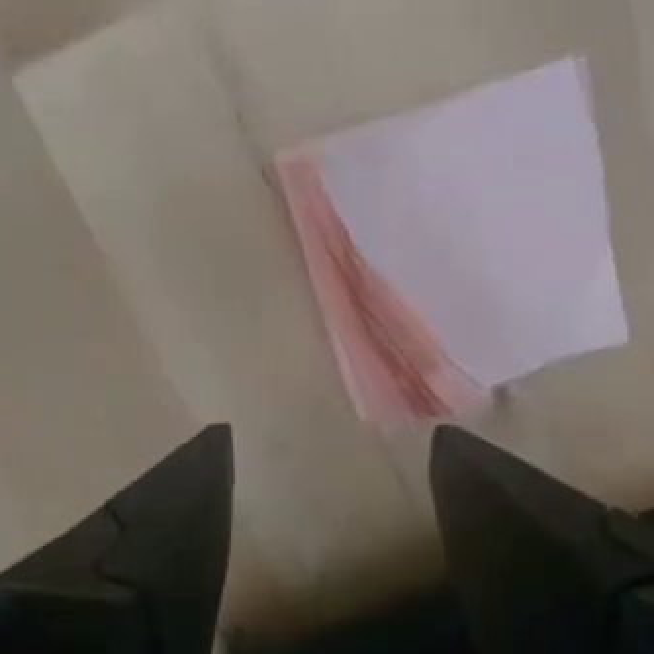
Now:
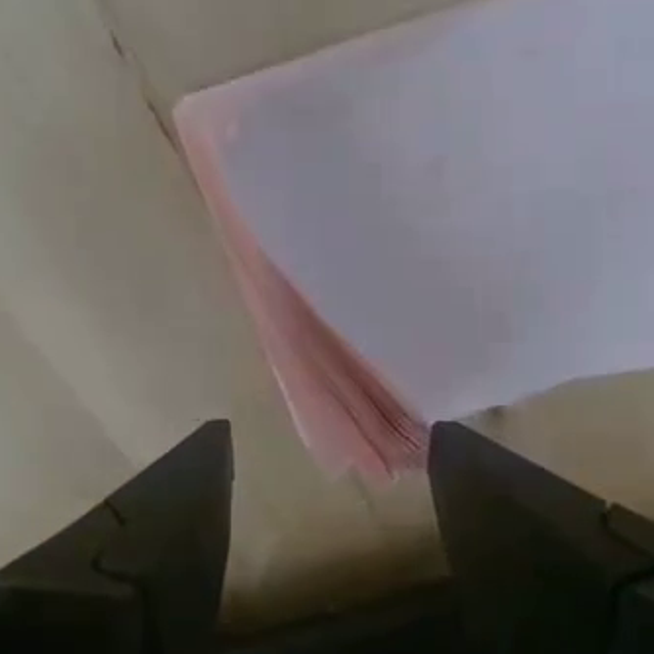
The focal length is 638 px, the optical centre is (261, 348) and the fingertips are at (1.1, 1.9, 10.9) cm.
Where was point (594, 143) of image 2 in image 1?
[547, 182]
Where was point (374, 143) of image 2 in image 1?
[408, 184]
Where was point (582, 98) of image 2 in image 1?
[536, 153]
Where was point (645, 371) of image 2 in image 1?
[606, 349]
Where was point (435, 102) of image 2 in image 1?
[446, 158]
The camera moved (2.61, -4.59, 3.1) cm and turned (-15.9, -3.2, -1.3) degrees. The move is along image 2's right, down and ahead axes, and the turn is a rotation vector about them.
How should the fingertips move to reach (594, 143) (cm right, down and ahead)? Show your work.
In image 1: (547, 182)
Lens distortion: small
Corrected for the turn = (547, 182) rotated by (15.9, 3.2, 1.3) degrees = (637, -28)
Shift in y = -28 - 143 = -171 px
Pixels from centre = -28 - 348 = -376 px
Depth = (focal length · move down - pixels from centre · move ahead) / shift = (638 · (-4.59) - (-376) · 3.1) / (-171) = (-2928.42 - (-1165.6)) / (-171) = -1762.82 / (-171) = 10.3 cm
Right of the camera = (x - centre x) · depth / focal length = (594 - 261) · 10.3 / 638 = 5.4 cm
Down from the camera = (y - centre y) · depth / focal length = (143 - 348) · 10.3 / 638 = -3.3 cm
Offset = (right, down, depth) - fingertips = (5.4, -3.3, 10.3) - (1.1, 1.9, 10.9) = (4.3, -5.2, -0.6) cm
Would closing now pinch that exact spot? no
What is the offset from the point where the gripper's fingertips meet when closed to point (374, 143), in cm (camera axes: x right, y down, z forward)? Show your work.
In image 1: (408, 184)
Lens distortion: small
Corrected for the turn = (408, 184) rotated by (15.9, 3.2, 1.3) degrees = (473, -25)
Shift in y = -25 - 143 = -168 px
Pixels from centre = -25 - 348 = -373 px
Depth = (focal length · move down - pixels from centre · move ahead) / shift = (638 · (-4.59) - (-373) · 3.1) / (-168) = (-2928.42 - (-1156.3)) / (-168) = -1772.12 / (-168) = 10.5 cm
Right of the camera = (x - centre x) · depth / focal length = (374 - 261) · 10.5 / 638 = 1.9 cm
Down from the camera = (y - centre y) · depth / focal length = (143 - 348) · 10.5 / 638 = -3.4 cm
Offset = (right, down, depth) - fingertips = (1.9, -3.4, 10.5) - (1.1, 1.9, 10.9) = (0.8, -5.3, -0.4) cm
Would closing now pinch that exact spot? no
